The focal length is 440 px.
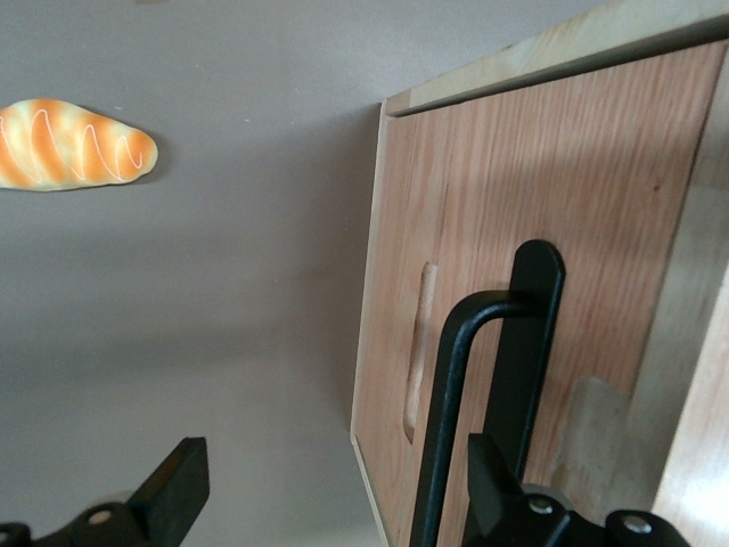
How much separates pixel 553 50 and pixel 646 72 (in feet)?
0.143

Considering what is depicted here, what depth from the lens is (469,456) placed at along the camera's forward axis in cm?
14.2

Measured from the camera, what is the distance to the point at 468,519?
0.683 ft

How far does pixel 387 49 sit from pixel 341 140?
0.280 feet

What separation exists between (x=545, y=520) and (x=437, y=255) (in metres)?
0.173

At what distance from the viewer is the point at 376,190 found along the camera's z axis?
398mm

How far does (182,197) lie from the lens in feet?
1.206

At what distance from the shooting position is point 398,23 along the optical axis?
0.371 m

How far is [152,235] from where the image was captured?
369mm

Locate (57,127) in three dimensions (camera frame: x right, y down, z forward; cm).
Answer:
(-21.6, -10.7, 30.6)

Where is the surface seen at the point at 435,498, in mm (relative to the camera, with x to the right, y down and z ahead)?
(29, 93, 187)

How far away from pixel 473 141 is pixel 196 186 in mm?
246

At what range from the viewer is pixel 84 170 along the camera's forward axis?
320 millimetres

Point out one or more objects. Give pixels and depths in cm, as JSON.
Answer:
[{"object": "top drawer", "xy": [592, 194], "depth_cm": 13.8}, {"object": "black handle", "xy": [537, 331], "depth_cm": 16.0}]

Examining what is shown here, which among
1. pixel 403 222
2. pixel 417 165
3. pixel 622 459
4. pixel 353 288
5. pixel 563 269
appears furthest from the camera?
pixel 353 288

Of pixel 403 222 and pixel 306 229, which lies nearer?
pixel 403 222

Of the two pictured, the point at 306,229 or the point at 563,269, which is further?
the point at 306,229

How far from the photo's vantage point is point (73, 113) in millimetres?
313
